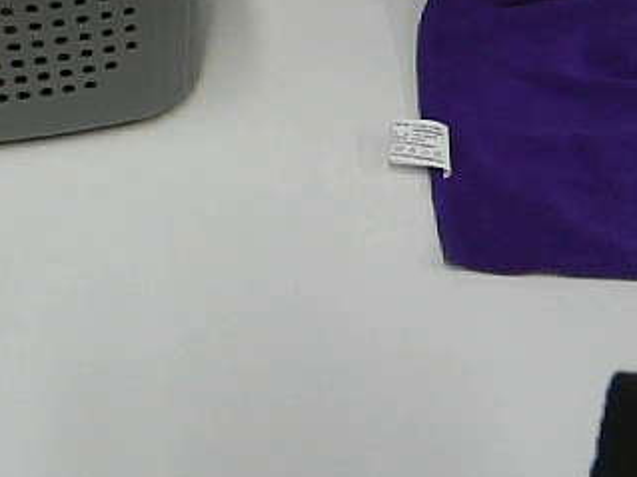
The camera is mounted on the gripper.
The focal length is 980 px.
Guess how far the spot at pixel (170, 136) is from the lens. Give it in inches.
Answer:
Approx. 18.8 in
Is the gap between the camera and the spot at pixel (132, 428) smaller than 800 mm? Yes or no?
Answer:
Yes
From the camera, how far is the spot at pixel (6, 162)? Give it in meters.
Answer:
Approx. 0.459 m
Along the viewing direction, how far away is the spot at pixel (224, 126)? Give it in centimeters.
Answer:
Approx. 48.3 cm
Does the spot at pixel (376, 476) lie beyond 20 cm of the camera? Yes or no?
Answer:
Yes
